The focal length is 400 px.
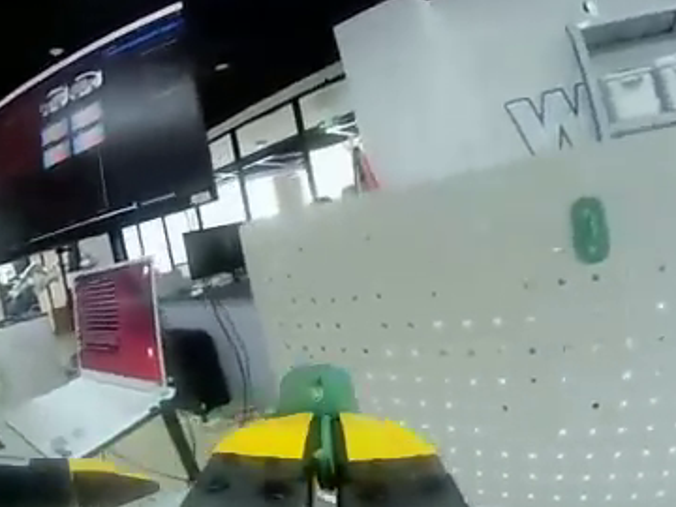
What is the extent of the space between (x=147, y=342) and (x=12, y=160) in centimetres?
47.1

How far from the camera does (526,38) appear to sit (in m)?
2.206

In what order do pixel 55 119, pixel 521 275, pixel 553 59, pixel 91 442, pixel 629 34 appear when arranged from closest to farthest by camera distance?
pixel 521 275 < pixel 91 442 < pixel 55 119 < pixel 629 34 < pixel 553 59

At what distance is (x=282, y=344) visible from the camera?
0.434 metres

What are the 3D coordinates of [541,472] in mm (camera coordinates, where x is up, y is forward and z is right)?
(-196, 280, 181)

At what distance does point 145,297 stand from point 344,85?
3.544m

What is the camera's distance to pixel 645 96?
1443 mm

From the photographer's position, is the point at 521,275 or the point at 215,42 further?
the point at 215,42

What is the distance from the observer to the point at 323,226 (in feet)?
1.196

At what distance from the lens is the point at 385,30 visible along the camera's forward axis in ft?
8.626

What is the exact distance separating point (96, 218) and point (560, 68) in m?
2.719

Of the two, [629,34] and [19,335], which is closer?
[629,34]

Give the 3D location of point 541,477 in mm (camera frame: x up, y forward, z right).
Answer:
(-203, 280, 183)

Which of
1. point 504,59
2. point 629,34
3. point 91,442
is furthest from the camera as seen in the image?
point 504,59

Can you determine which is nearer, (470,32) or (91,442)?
(91,442)

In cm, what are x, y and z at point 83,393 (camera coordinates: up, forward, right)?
(-30.1, 66.6, -52.2)

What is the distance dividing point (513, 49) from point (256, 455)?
114.62 inches

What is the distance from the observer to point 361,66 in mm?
2799

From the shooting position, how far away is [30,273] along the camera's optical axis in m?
3.681

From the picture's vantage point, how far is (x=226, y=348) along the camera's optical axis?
263.2cm

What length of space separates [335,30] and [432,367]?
10.422 ft

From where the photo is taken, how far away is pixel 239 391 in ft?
8.563

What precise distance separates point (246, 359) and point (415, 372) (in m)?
2.435
